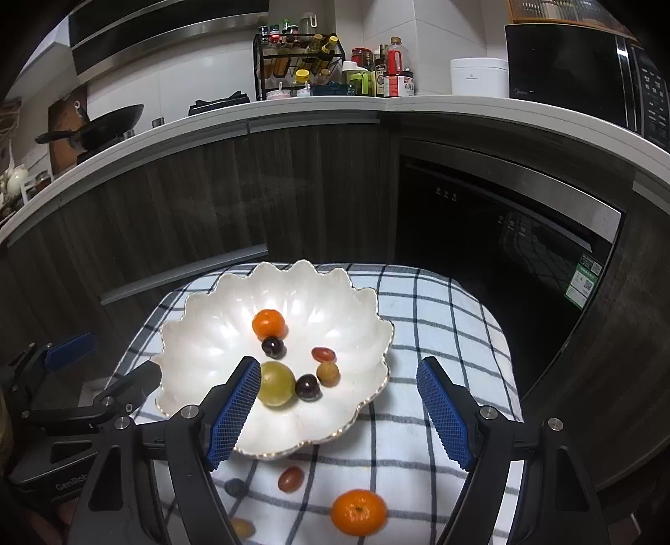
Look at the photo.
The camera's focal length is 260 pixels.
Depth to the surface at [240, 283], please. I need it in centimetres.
Around 36.9 cm.
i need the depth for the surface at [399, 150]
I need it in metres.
Estimated at 0.631 m.
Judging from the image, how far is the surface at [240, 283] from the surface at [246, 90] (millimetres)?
I get 984 mm.
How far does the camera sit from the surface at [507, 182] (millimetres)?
The camera is 362 mm from the surface at [507, 182].
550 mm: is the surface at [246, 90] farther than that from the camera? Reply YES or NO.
YES.
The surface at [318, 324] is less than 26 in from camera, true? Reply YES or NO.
YES.
